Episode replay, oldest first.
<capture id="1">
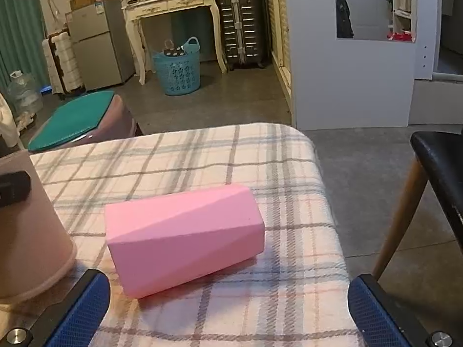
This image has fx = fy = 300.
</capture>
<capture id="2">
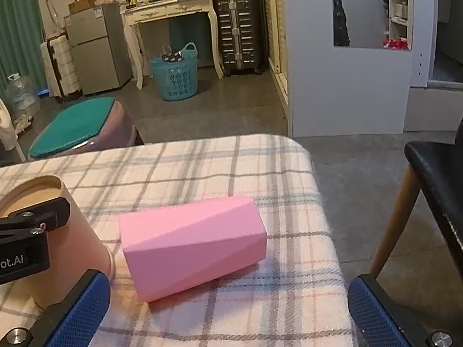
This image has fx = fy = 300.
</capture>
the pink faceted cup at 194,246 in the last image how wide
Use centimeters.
Around 5.7 centimetres, I'd say.

